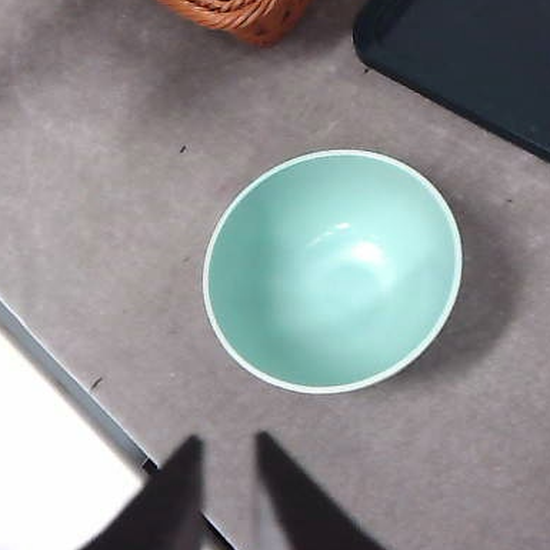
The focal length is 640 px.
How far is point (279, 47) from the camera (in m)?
0.41
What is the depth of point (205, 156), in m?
0.41
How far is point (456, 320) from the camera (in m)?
0.33
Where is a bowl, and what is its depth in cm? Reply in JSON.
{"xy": [333, 259], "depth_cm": 35.4}
